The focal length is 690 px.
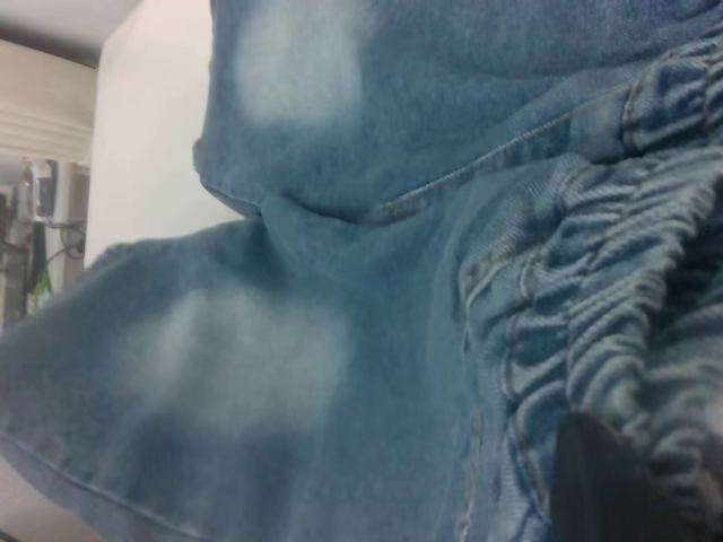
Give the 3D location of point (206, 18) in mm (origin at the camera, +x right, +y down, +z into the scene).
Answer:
(-138, -240, 642)

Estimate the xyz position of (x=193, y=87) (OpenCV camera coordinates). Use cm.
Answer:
(-15.3, -18.1, 65.7)

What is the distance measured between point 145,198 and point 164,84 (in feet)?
0.409

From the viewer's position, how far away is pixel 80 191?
1.810 metres

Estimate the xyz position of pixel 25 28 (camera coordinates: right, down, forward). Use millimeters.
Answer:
(-486, -368, 1023)

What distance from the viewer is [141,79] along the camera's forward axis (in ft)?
2.607

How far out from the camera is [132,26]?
0.839 m

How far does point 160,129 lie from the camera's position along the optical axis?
73.1cm

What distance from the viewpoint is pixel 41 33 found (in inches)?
40.70

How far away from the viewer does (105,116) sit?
3.014 feet

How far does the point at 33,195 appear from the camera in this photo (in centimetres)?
180.5

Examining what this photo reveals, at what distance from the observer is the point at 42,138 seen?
1092 millimetres

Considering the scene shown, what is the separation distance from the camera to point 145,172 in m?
0.766
